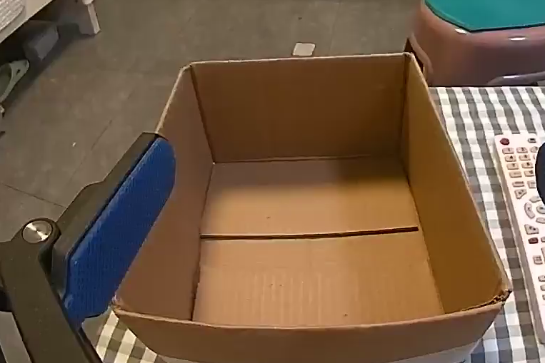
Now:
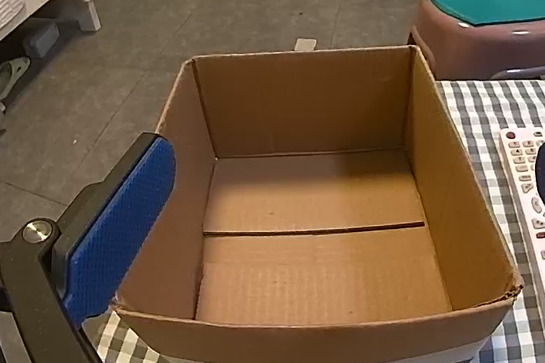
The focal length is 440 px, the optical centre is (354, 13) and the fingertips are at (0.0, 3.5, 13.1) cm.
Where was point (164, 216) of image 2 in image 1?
[163, 218]
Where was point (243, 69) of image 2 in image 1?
[241, 75]
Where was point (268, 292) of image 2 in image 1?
[265, 294]
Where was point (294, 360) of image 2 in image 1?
[289, 361]
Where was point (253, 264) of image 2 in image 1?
[250, 267]
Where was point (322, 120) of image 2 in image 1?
[319, 125]
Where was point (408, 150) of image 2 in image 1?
[403, 156]
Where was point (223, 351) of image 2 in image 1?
[220, 351]
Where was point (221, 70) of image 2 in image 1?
[219, 75]
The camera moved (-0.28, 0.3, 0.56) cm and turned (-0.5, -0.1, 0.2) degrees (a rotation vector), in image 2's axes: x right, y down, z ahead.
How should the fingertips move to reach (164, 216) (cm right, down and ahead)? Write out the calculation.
Same point in image 1: (163, 218)
Lens distortion: too large to triangulate
Depth by eye ≈ 23.6 cm
Right of the camera ≈ -11.9 cm
Down from the camera ≈ 12.7 cm
From the fingertips = (right, down, depth) - fingertips = (-11.9, 12.7, 23.6) - (0.0, 3.5, 13.1) = (-11.9, 9.2, 10.5) cm
Would the fingertips close on that exact spot? no
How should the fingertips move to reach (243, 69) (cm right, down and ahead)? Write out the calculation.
Same point in image 1: (241, 75)
Lens distortion: small
Without the rotation = (241, 75) rotated by (0.5, 0.1, -0.2) degrees = (242, 71)
Shift in y = 71 - 69 = 2 px, too small to triangulate
Depth by eye ≈ 34.7 cm
Right of the camera ≈ -9.0 cm
Down from the camera ≈ 4.5 cm
From the fingertips = (right, down, depth) - fingertips = (-9.0, 4.5, 34.7) - (0.0, 3.5, 13.1) = (-9.0, 1.0, 21.6) cm
Would the fingertips close on that exact spot? no
